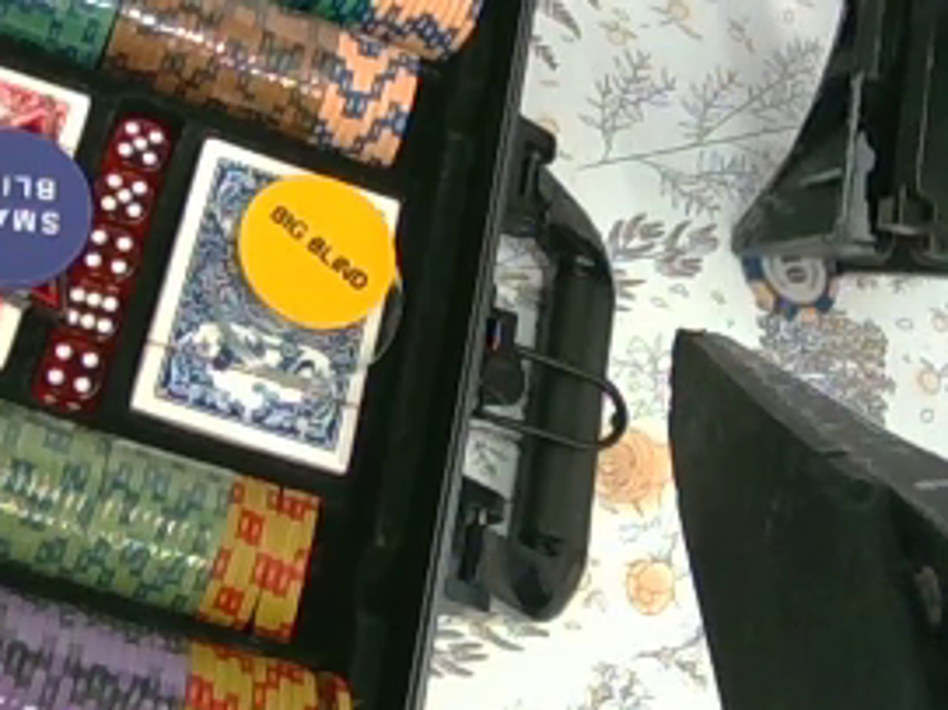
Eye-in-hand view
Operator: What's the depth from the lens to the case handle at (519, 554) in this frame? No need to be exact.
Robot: Approximately 39cm.
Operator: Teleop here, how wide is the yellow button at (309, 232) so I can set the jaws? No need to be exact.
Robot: About 5cm, judging by the image.
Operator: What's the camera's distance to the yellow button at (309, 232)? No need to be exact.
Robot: 40cm or so.
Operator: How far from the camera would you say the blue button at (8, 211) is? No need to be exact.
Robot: Looks like 38cm.
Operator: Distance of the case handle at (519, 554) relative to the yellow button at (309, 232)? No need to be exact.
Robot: roughly 11cm
